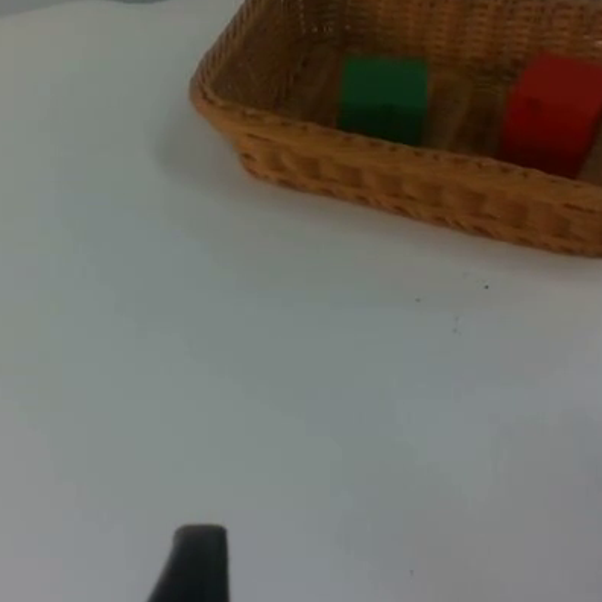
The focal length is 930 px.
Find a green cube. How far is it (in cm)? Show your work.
Pixel: (382, 90)
Endpoints: (339, 96), (427, 103)
Size in the image = √((427 - 339)² + (103 - 96)²) = 88 px
True size ≈ 5.0 cm
Distance from the camera = focal length × true size / size in the image = 930 × 5.0 / 88 = 52.8 cm
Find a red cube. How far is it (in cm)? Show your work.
Pixel: (560, 95)
Endpoints: (508, 100), (597, 124)
Size in the image = √((597 - 508)² + (124 - 100)²) = 92 px
True size ≈ 5.1 cm
Distance from the camera = focal length × true size / size in the image = 930 × 5.1 / 92 = 51.6 cm
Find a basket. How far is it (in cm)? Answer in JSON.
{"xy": [266, 82], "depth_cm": 62.0}
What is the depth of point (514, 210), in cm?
51.6
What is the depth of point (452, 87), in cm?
63.1
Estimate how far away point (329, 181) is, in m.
0.56
